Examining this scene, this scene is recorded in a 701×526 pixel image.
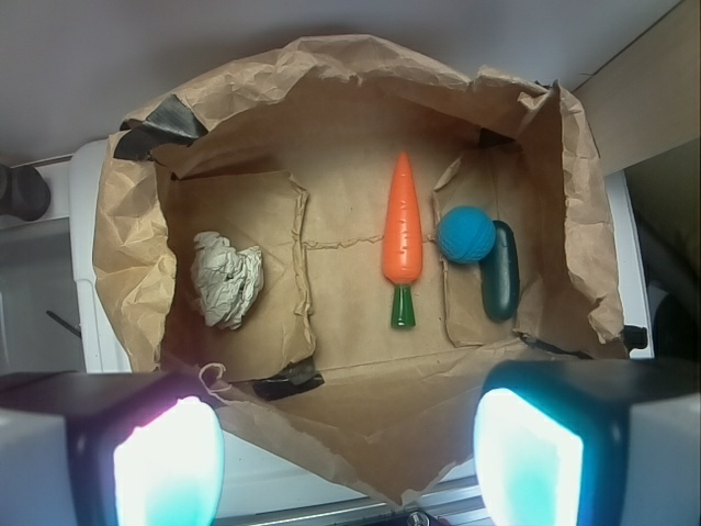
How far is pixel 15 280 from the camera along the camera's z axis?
0.30m

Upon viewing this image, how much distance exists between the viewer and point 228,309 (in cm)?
22.3

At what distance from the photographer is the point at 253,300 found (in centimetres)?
23.5

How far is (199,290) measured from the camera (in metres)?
0.22

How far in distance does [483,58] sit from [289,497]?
12.73 inches

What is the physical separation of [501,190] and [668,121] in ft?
0.35

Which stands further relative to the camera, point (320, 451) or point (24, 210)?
point (24, 210)

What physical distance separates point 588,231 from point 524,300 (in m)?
0.10

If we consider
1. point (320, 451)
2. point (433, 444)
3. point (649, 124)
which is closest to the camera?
point (320, 451)

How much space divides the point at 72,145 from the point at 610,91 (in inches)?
15.64

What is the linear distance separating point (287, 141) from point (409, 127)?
0.291 ft

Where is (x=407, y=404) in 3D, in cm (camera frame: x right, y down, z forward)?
(3.5, 8.7, 22.2)

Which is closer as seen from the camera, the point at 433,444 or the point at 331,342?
the point at 433,444

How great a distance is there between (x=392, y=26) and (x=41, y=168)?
0.929 feet

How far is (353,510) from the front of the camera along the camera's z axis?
0.25 m

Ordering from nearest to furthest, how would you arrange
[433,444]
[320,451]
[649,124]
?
[320,451]
[433,444]
[649,124]

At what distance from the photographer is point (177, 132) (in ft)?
0.50

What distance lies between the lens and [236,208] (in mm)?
256

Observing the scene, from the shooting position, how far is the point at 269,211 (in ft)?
0.84

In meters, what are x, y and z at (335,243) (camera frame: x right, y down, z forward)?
(-0.011, -0.014, 0.262)

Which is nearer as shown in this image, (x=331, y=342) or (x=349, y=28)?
(x=349, y=28)

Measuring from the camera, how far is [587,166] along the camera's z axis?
6.39 inches

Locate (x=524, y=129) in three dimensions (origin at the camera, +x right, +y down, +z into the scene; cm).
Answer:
(9.3, -7.1, 19.3)
